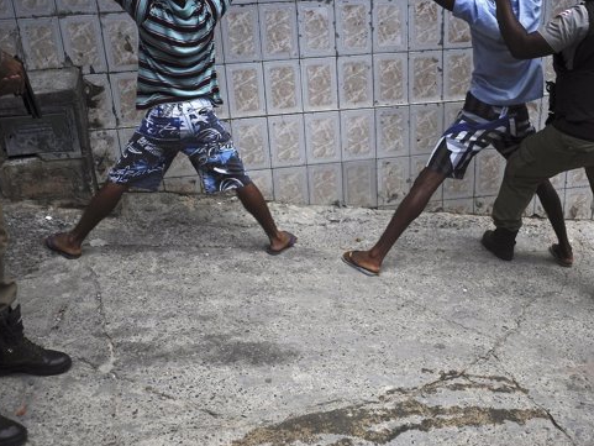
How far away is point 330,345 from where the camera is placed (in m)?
2.88

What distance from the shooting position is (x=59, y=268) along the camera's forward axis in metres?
3.48

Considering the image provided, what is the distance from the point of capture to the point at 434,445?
2.31m

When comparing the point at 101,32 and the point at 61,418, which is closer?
the point at 61,418

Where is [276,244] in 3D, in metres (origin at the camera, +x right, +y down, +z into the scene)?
(-0.12, 0.12, 3.78)

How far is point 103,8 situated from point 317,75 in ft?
4.63

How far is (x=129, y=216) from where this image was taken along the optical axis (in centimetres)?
413

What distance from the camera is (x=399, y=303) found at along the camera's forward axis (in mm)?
3285

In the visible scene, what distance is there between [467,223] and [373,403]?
2346 millimetres

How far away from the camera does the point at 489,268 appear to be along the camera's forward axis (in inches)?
148

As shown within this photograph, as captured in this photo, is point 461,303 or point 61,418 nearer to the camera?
point 61,418

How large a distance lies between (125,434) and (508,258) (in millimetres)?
2543

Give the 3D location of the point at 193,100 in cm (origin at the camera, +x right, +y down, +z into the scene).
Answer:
(-55, -65, 337)

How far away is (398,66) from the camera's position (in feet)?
14.0

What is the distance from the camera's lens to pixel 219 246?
152 inches

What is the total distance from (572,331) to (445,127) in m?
1.81

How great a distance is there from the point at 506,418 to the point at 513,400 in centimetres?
12

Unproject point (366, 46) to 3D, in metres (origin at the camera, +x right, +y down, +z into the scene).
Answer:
(0.46, -1.18, 4.19)

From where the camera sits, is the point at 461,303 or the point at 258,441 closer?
the point at 258,441

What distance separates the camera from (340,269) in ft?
12.0

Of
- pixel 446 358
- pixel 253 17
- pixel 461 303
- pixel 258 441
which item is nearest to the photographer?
pixel 258 441

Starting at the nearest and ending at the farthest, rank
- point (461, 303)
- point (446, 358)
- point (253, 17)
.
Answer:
point (446, 358) < point (461, 303) < point (253, 17)

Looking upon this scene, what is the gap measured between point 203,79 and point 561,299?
229cm
